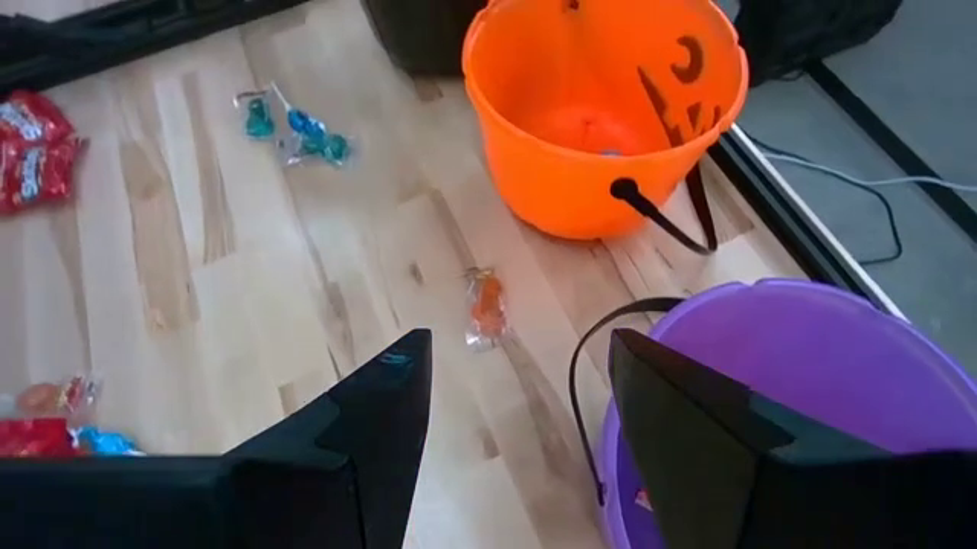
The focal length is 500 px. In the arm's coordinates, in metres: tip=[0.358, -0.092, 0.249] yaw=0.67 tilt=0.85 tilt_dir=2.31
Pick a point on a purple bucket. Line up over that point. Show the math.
Purple bucket: pixel (779, 380)
Going straight down, the gripper lands at: (532, 474)
Offset right in the image ≈ 0.151 m
Offset up in the image ≈ 0.047 m
Image right, in the arm's axes = (cos(yaw), sin(yaw)) = (cos(0.67), sin(0.67)) = (0.784, 0.621)
Image up, in the arm's axes = (-sin(yaw), cos(yaw)) = (-0.621, 0.784)
Move = offset right * image right + offset up * image up = 0.151 * (0.784, 0.621) + 0.047 * (-0.621, 0.784) = (0.089, 0.131) m
New position = tip + move = (0.358, -0.092) + (0.089, 0.131) = (0.447, 0.039) m
Distance to move = sqrt(0.089^2 + 0.131^2) = 0.158 m
Already lined up (within 0.02 m)? 0.158 >= 0.02, so no
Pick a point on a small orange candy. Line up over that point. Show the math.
Small orange candy: pixel (487, 305)
Going straight down, the gripper lands at: (532, 474)
Offset right in the image ≈ -0.031 m
Offset up in the image ≈ 0.122 m
Image right, in the arm's axes = (cos(yaw), sin(yaw)) = (cos(0.67), sin(0.67)) = (0.784, 0.621)
Image up, in the arm's axes = (-sin(yaw), cos(yaw)) = (-0.621, 0.784)
Move = offset right * image right + offset up * image up = -0.031 * (0.784, 0.621) + 0.122 * (-0.621, 0.784) = (-0.100, 0.076) m
New position = tip + move = (0.358, -0.092) + (-0.100, 0.076) = (0.258, -0.016) m
Distance to move = sqrt((-0.100)^2 + 0.076^2) = 0.126 m
Already lined up (within 0.02 m)? 0.126 >= 0.02, so no
